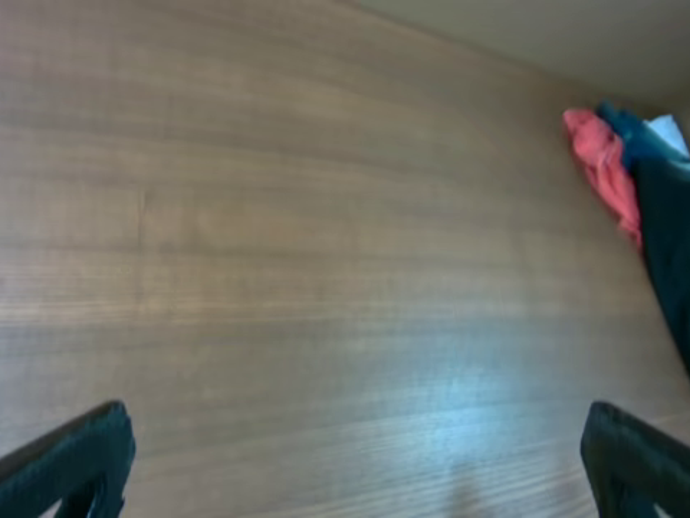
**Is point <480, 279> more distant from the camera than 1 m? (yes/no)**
no

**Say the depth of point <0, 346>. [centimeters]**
The depth is 26.3 cm.

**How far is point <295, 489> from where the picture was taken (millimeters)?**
Depth: 298 mm.

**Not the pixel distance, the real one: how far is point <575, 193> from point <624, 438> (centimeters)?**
I'd say 58.8 cm.

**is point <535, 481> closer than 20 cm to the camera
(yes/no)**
no

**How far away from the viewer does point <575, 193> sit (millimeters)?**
Close to 597 mm.

